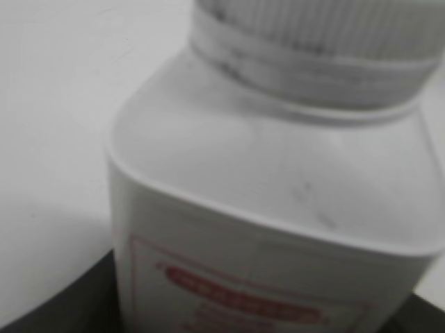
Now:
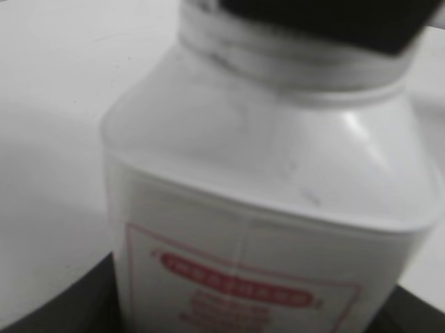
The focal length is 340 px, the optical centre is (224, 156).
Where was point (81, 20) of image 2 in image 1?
out of view
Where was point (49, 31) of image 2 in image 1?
out of view
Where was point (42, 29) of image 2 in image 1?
out of view
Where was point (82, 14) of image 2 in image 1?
out of view
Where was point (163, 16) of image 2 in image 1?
out of view
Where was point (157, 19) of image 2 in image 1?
out of view
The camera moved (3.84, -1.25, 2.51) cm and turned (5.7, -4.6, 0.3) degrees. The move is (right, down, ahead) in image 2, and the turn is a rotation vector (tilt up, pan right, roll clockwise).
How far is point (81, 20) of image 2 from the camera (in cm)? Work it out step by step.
Same point in image 1: out of view, so can't triangulate
Depth ≈ 32.4 cm
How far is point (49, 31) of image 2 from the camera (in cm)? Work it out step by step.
Same point in image 1: out of view, so can't triangulate
Depth ≈ 29.9 cm
